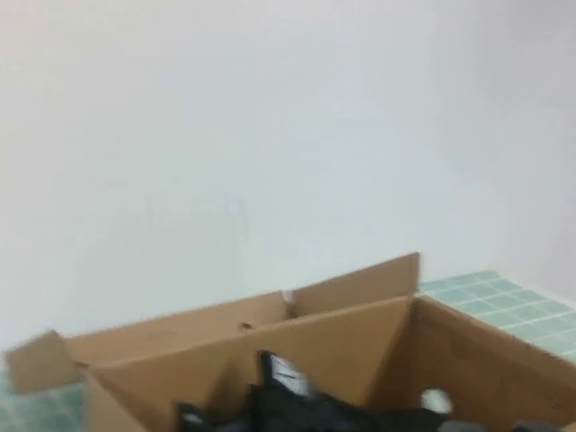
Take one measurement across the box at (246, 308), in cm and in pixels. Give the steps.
Actual size ≈ 37.6 cm
Edges: (8, 370), (418, 264)
Size in pixels = √((418 - 8)² + (370 - 264)²) = 423 px
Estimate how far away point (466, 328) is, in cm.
64.7
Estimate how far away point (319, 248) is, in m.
0.951
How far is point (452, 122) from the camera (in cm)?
95.6
